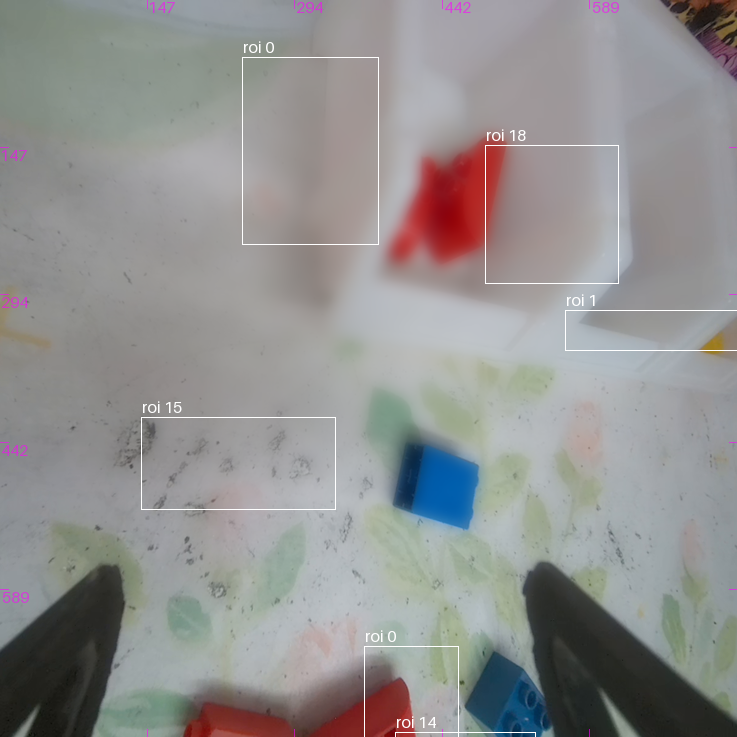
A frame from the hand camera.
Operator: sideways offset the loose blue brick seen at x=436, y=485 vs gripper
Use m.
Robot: 0.052 right
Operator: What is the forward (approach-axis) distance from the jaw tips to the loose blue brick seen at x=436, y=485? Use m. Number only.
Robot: 0.089
